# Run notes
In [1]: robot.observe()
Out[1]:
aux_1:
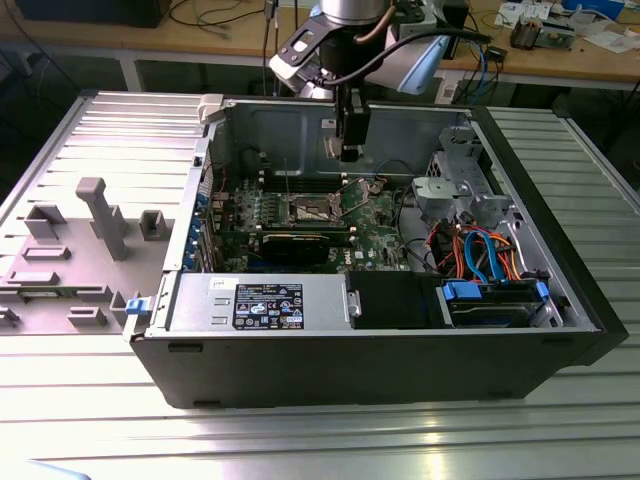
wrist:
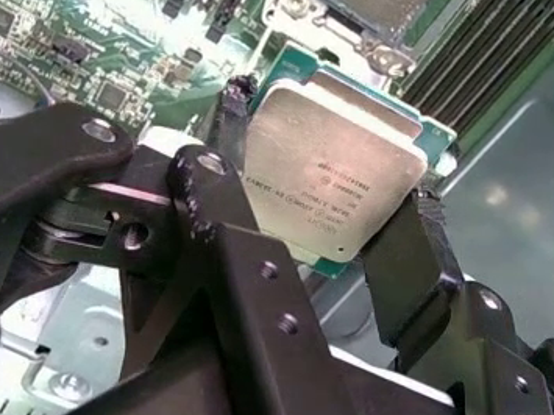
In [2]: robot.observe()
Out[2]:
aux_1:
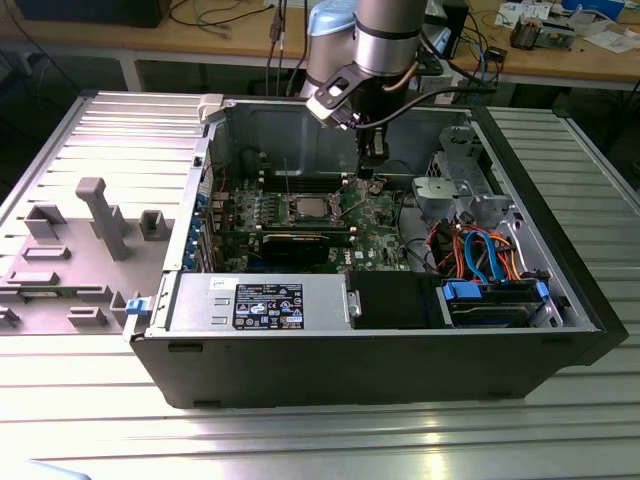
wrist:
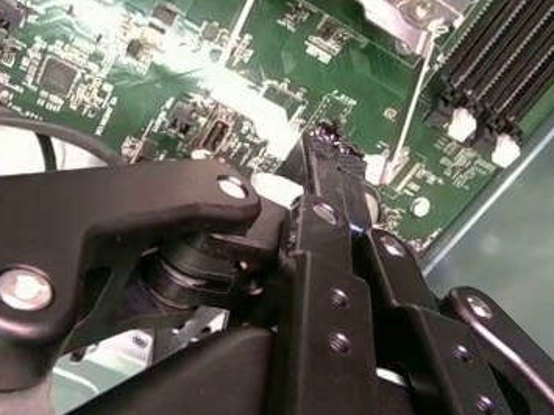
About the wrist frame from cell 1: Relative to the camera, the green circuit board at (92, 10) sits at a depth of 27.1 centimeters.
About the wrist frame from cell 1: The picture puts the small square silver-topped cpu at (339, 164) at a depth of 14.5 centimeters.
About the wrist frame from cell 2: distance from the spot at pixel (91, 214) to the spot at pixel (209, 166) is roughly 3.5 centimeters
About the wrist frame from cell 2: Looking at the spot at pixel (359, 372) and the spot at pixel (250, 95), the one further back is the spot at pixel (250, 95).
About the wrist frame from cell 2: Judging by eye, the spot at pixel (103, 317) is 10.1 centimeters from the camera.
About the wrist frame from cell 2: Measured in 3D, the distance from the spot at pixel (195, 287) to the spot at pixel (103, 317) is 1.7 centimeters.
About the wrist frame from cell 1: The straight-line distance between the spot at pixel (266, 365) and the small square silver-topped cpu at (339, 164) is 8.1 centimeters.
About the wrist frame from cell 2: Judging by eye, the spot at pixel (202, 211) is 10.5 centimeters from the camera.
